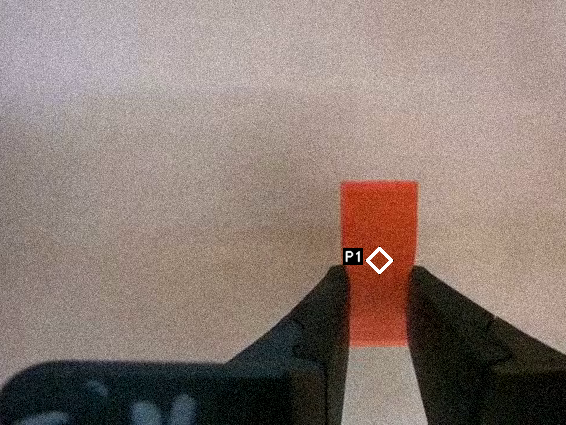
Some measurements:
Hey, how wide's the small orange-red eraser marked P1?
0.018 metres.
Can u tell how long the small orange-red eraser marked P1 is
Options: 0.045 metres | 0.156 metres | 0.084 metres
0.045 metres
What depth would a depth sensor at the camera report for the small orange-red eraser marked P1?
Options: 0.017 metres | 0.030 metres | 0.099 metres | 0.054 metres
0.099 metres
